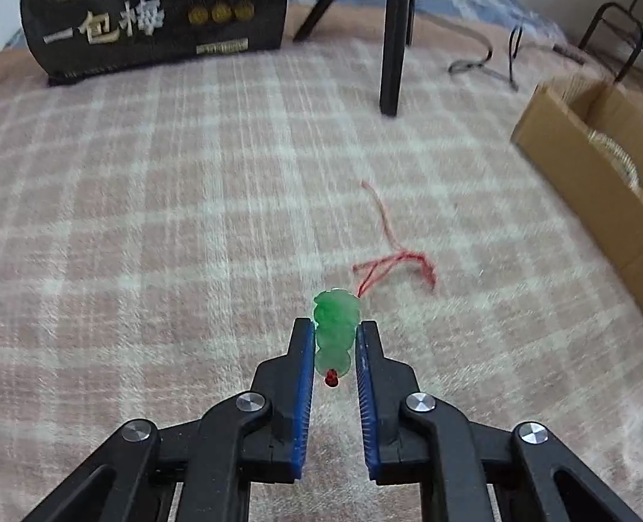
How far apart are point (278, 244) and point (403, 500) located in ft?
0.48

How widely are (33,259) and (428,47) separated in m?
0.41

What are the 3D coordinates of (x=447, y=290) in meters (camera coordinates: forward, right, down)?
(0.198, 0.070, 0.017)

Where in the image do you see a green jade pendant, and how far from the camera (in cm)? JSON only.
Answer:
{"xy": [336, 332], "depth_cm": 11.8}

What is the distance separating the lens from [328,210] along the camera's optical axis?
214 mm

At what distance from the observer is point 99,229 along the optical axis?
186mm

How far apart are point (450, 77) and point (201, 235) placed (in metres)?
0.28

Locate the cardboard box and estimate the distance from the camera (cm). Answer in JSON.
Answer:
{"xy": [631, 213], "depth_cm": 19.1}

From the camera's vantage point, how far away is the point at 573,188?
23.5 centimetres

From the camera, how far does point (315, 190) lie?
0.22 metres

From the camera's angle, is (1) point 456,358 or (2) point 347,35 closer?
(1) point 456,358

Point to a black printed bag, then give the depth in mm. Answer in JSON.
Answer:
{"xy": [164, 3], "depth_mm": 225}

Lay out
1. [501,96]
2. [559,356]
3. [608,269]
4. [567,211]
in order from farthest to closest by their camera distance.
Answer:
[501,96], [567,211], [608,269], [559,356]

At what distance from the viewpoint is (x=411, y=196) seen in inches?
8.98

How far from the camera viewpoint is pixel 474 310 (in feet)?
0.64

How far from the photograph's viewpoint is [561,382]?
17.6cm

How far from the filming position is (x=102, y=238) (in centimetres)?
18.4

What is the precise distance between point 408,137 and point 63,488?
27.4cm

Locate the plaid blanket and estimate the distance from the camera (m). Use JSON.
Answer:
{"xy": [90, 243], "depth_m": 0.181}

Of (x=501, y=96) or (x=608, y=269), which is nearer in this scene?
(x=608, y=269)

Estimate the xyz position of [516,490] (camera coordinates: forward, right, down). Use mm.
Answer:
(56, 38, 47)
